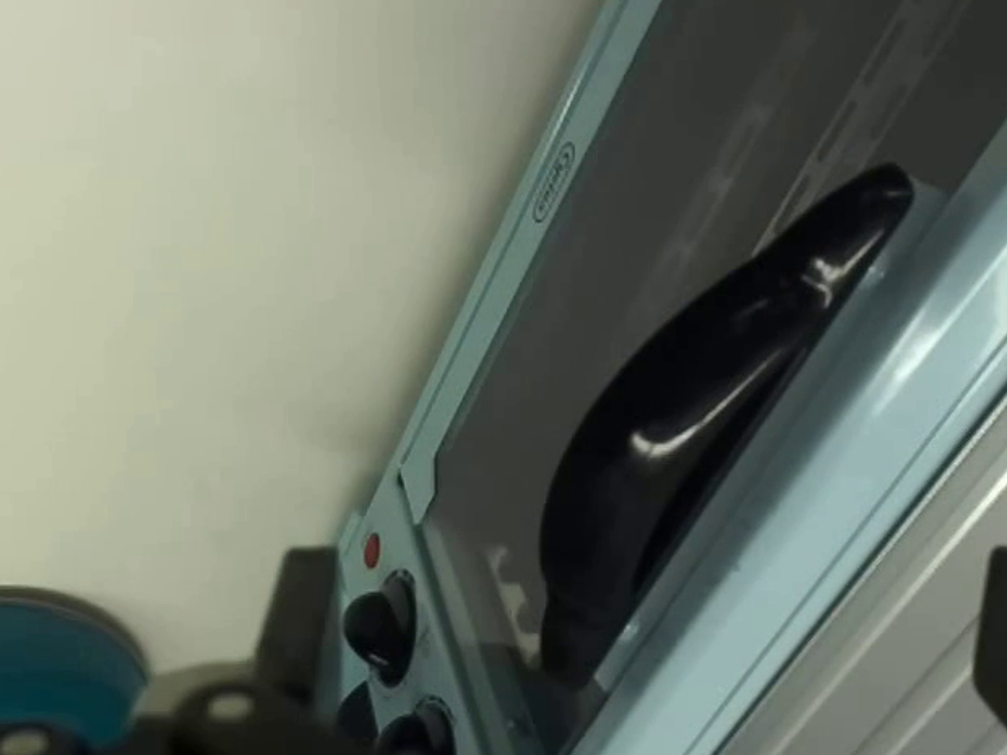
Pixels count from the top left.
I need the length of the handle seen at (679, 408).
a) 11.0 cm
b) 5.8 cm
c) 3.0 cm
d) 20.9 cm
a
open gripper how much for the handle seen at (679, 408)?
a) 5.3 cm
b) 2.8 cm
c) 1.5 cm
b
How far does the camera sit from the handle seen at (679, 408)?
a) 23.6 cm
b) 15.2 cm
a
